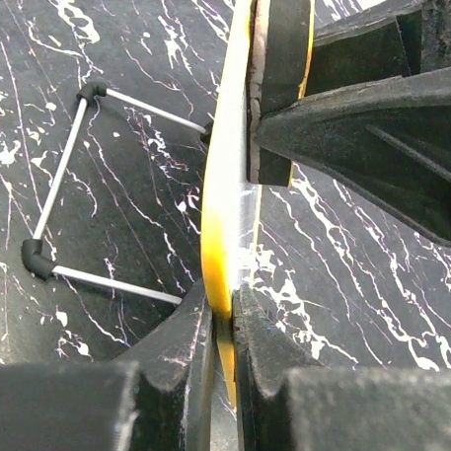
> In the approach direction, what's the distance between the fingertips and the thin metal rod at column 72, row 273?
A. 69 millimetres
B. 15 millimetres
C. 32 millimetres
A.
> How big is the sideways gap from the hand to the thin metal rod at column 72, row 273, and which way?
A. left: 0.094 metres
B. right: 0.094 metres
A.
